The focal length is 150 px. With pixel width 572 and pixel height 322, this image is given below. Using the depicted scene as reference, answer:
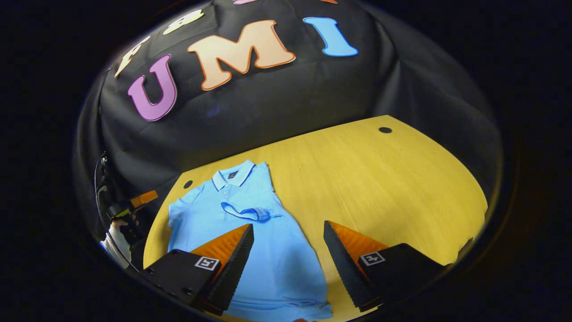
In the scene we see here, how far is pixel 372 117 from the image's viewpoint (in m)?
0.557

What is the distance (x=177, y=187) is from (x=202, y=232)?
35.0 centimetres

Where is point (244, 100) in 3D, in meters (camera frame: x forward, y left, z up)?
(0.453, 0.150, 0.262)

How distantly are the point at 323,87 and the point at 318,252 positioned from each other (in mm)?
573

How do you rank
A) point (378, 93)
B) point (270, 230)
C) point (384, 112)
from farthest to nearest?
point (384, 112) > point (378, 93) > point (270, 230)

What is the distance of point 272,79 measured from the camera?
42.2cm

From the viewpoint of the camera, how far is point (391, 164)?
30.5 cm

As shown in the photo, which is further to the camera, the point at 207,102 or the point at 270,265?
the point at 207,102

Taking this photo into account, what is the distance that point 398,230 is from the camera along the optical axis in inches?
6.75

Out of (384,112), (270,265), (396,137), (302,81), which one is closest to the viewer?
(270,265)

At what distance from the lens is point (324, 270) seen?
0.166 metres

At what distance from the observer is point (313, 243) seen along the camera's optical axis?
216 millimetres

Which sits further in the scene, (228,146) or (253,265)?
(228,146)

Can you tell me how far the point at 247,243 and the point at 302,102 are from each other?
0.525 metres

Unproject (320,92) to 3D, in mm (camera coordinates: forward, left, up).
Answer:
(472, -128, 312)

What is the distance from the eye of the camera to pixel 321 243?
8.37 inches

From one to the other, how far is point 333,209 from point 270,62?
540 millimetres

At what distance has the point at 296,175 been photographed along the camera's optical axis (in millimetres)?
379

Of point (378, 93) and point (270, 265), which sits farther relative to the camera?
point (378, 93)

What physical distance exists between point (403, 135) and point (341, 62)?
0.394m

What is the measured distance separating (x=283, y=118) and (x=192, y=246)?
0.559m

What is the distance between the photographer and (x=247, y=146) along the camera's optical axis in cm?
57.5

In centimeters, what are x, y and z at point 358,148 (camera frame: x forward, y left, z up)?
(40.1, -22.2, 5.7)
